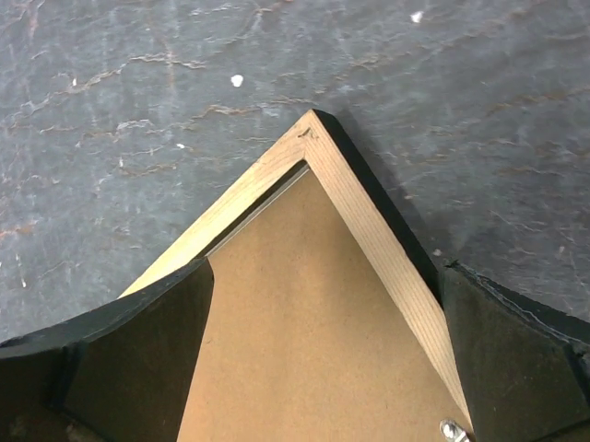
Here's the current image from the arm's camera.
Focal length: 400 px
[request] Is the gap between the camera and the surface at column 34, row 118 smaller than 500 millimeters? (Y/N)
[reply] Y.
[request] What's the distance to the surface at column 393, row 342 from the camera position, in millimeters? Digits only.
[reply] 167
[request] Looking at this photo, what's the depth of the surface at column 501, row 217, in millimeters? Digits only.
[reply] 146
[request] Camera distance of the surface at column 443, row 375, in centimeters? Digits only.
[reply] 14.7
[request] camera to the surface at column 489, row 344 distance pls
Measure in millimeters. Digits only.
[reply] 98
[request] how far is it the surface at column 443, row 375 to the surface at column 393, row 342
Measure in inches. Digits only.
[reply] 1.0
